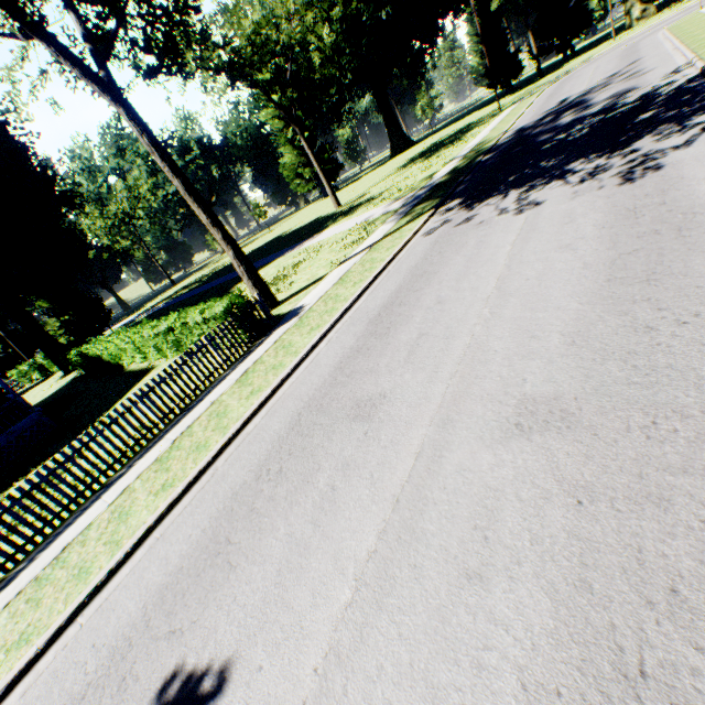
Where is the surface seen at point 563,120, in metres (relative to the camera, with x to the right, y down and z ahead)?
(10.80, -11.87, 18.05)

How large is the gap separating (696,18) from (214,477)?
4044 cm

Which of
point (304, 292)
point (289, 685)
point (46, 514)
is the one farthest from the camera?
point (304, 292)

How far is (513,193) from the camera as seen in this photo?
12.0m

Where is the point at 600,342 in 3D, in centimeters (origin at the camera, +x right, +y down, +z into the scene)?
(332, -14, 471)

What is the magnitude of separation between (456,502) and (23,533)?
921 centimetres

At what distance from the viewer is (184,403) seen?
10219mm

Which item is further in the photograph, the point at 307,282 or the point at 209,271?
the point at 209,271

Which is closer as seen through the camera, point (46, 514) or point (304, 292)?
point (46, 514)

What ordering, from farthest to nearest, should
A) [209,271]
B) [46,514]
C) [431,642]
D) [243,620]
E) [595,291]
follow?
[209,271], [46,514], [595,291], [243,620], [431,642]

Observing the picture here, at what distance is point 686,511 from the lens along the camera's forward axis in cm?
283

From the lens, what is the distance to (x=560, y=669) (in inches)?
96.6

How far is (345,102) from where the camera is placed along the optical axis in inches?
2309

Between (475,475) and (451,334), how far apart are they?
322 centimetres

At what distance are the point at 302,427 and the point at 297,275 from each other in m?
13.1

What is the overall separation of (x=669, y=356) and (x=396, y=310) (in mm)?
5531

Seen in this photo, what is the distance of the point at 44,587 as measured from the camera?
241 inches

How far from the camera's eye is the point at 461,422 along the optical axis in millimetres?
4758

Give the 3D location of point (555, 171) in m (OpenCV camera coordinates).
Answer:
(6.79, -6.06, 11.78)

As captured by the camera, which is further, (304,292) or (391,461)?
(304,292)

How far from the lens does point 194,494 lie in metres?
6.48

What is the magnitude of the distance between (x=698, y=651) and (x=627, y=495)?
1118 millimetres

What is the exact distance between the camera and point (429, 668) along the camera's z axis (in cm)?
280
